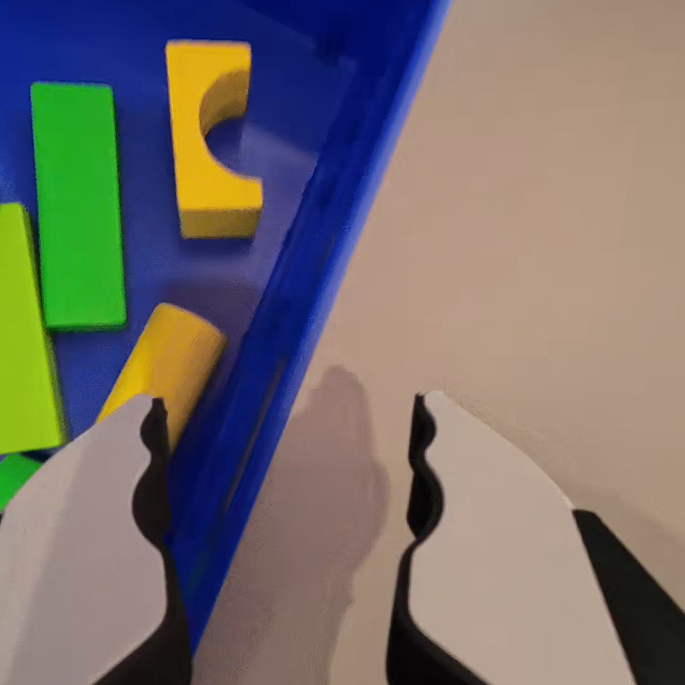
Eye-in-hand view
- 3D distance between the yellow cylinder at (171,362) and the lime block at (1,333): 0.064 metres
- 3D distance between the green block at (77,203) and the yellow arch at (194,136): 0.050 metres
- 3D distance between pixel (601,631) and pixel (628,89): 0.297 metres
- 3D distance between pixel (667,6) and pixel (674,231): 0.109 metres
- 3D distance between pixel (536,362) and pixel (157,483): 0.212 metres
